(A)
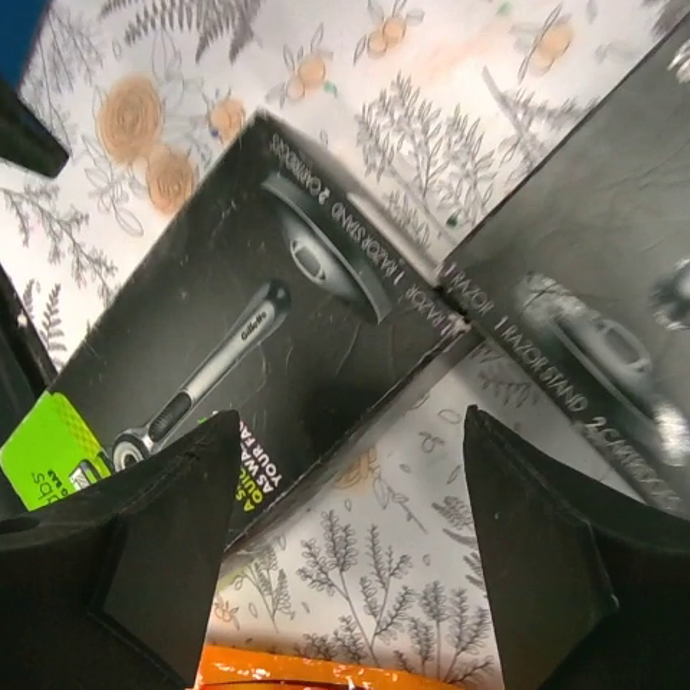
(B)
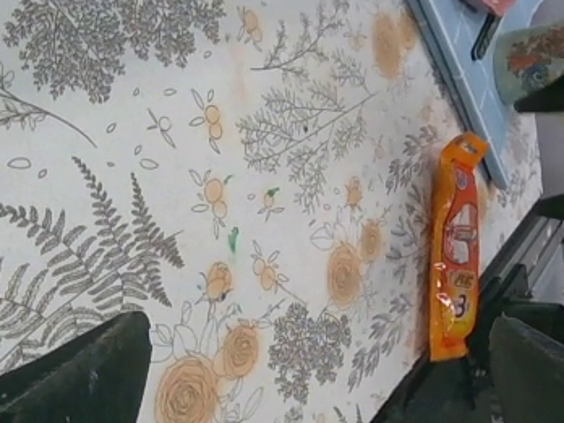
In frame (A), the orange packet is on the left.
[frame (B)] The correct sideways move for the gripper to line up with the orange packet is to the right.
